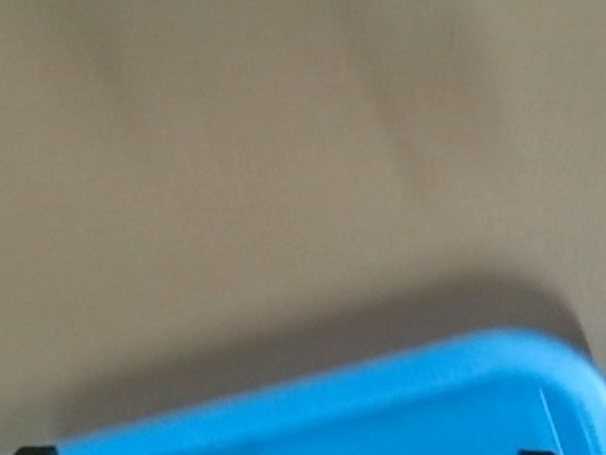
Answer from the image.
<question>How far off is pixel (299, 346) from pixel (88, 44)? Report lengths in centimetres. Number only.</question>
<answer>14.0</answer>
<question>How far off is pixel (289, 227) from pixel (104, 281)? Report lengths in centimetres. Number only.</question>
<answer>8.1</answer>
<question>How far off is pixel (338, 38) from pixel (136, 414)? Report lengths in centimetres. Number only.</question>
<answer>17.2</answer>
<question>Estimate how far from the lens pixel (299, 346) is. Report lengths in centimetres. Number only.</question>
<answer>29.8</answer>
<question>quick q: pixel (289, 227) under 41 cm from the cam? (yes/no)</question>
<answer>yes</answer>
